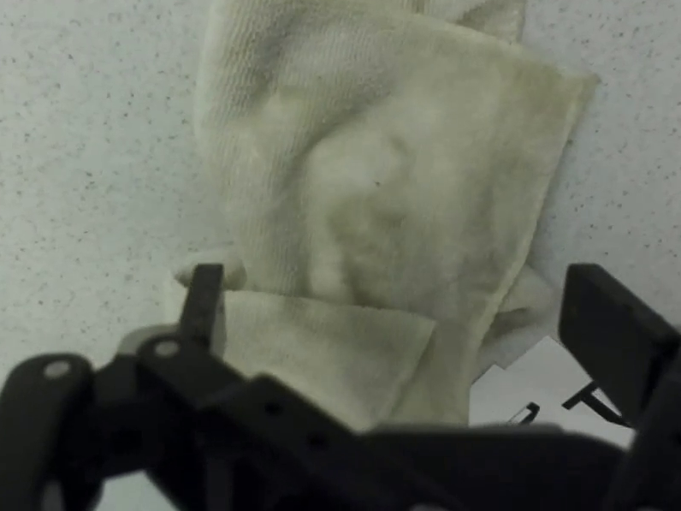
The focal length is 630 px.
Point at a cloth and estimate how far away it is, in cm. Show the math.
Pixel: (386, 120)
Edge pixels: (212, 181), (550, 179)
Apparent size = √((550 − 212)² + (181 − 179)²) = 338 px
True size ≈ 13.7 cm
Distance = focal length × true size ÷ apparent size = 630 × 13.7 ÷ 338 = 25.5 cm
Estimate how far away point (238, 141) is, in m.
0.240
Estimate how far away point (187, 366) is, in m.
0.110
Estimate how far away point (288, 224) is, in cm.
25.4
